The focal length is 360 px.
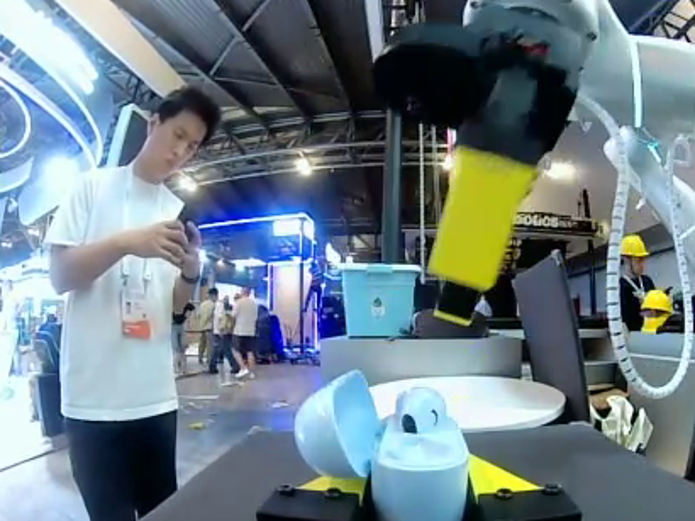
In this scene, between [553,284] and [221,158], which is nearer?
[553,284]

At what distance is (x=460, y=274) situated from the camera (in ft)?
0.443

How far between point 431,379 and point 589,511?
3.501 feet

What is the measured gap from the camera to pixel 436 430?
0.097 meters

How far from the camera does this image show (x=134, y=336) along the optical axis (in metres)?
0.762

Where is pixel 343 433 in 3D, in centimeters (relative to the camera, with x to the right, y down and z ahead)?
(-0.3, 4.8, 9.3)

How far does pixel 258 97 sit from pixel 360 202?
293.2 centimetres

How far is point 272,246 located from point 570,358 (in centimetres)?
664.4

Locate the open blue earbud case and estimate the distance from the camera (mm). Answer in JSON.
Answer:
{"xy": [419, 450], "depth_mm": 89}

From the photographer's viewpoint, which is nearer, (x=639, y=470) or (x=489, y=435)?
(x=639, y=470)

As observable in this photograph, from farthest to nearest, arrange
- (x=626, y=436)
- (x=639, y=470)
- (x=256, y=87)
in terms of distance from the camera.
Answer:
(x=256, y=87) → (x=626, y=436) → (x=639, y=470)

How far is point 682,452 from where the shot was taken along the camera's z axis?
40.78 inches

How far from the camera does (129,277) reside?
0.767 m

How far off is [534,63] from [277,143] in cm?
706.9

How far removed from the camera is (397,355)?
1394mm

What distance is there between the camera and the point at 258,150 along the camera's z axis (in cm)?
676.7

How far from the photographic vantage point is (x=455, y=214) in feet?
0.438

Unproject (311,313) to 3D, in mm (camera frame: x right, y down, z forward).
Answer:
(-673, 938, 6456)
